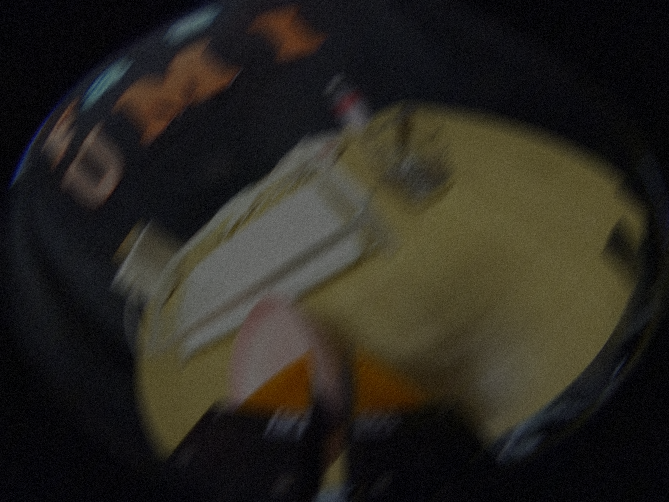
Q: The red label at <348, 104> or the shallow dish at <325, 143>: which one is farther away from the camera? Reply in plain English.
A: The shallow dish, I'd say.
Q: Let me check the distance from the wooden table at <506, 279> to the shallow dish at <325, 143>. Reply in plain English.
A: Roughly 57.2 cm in a straight line.
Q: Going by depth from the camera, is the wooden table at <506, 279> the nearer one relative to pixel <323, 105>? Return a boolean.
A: True
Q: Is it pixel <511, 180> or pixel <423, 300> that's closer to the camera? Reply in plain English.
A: The closer one is pixel <423, 300>.
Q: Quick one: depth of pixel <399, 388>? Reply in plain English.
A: Maybe 8.5 cm.
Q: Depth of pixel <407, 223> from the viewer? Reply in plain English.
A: It's 27.3 cm away.
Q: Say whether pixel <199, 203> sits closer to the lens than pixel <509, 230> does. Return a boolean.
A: False
